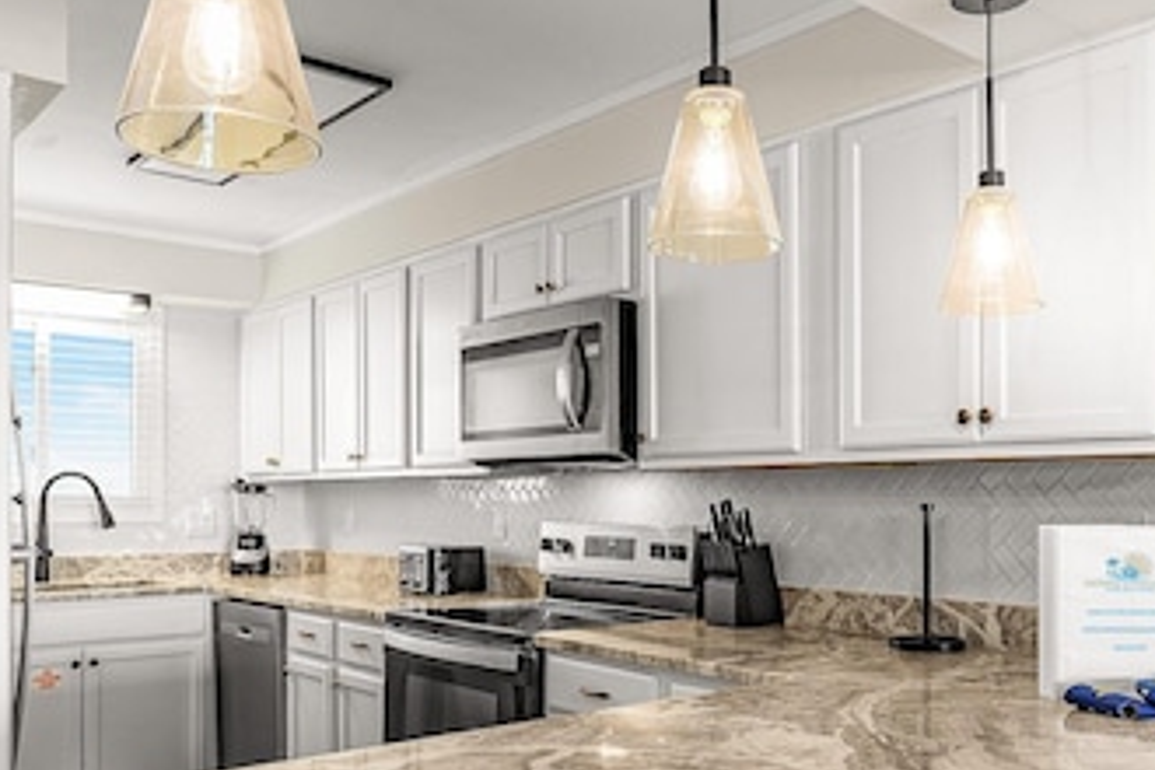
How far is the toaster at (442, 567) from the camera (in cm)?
427.0
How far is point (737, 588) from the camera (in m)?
3.123
